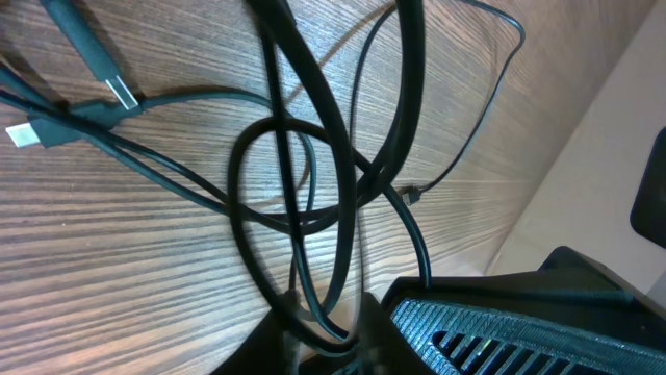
Q1. Tell which is farther away: point (602, 81) or point (457, 310).
A1. point (602, 81)

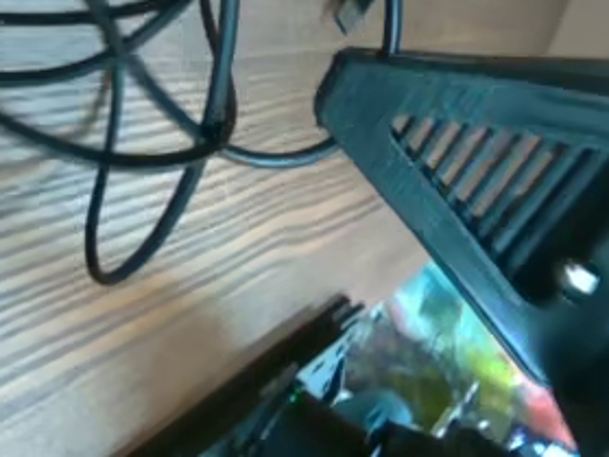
Q2. Tell which is farther away: point (435, 178) or point (409, 27).
A2. point (409, 27)

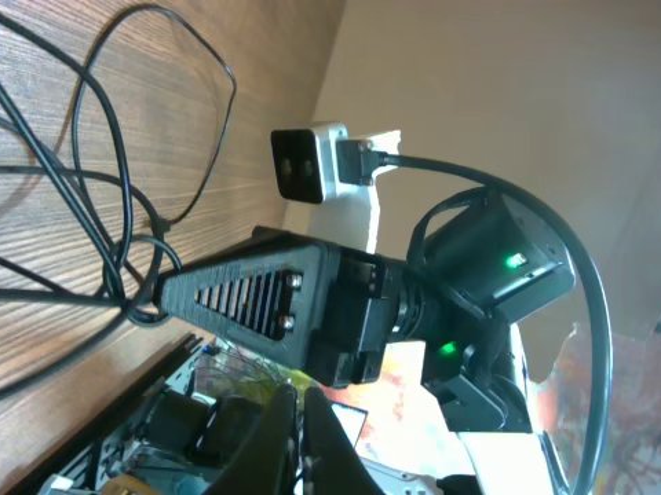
Q3. Tell which is farther away: point (2, 63) or point (525, 202).
A3. point (525, 202)

